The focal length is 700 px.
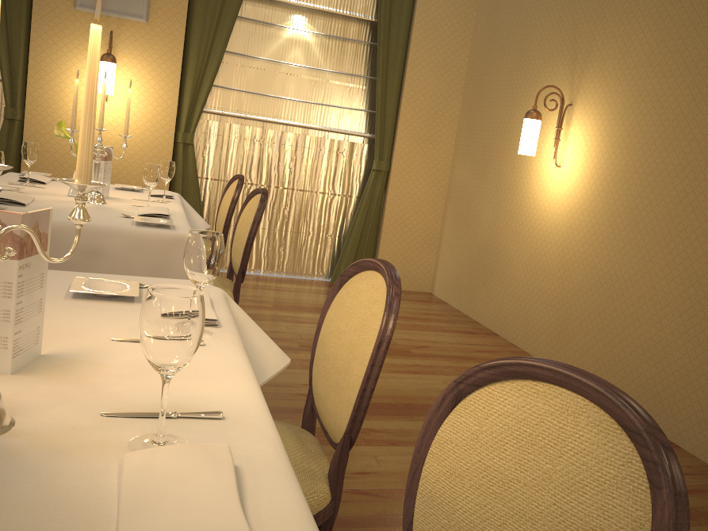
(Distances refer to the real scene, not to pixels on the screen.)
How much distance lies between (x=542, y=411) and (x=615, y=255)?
330 cm

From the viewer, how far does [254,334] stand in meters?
2.05

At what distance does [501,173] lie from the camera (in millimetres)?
5399

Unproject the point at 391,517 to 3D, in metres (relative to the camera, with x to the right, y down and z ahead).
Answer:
(0.13, 0.86, 2.39)

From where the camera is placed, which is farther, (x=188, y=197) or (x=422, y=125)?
(x=422, y=125)

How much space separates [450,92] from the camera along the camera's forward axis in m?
6.16

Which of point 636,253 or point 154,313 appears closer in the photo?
point 154,313

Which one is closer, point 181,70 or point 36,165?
point 36,165

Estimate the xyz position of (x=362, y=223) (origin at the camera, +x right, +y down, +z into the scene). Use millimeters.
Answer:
(77, -367, 6188)

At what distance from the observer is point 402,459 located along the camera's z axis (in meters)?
2.86

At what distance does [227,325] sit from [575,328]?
3152mm

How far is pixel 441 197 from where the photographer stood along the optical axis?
6.33 m

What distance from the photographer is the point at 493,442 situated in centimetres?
103

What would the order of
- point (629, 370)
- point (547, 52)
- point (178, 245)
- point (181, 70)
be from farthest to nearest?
1. point (181, 70)
2. point (547, 52)
3. point (629, 370)
4. point (178, 245)

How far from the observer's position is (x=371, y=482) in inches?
103

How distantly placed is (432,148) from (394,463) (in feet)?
12.8

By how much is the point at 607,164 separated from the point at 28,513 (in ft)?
13.0

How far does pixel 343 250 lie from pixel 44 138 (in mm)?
2565

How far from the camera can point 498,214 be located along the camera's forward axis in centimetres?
539

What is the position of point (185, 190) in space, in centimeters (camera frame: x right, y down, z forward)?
(-137, -61, 573)

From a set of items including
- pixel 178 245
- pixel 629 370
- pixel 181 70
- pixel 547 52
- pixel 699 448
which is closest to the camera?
pixel 178 245

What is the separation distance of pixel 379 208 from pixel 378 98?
3.10ft

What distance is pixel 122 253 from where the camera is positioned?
9.54 feet
